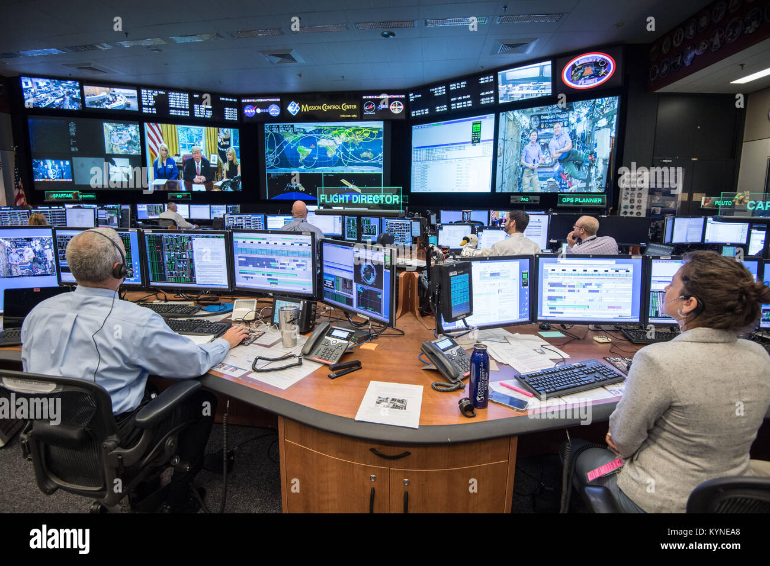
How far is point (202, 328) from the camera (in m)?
2.072
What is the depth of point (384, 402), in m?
1.383
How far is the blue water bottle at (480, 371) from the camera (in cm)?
136.1
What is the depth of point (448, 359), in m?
1.645
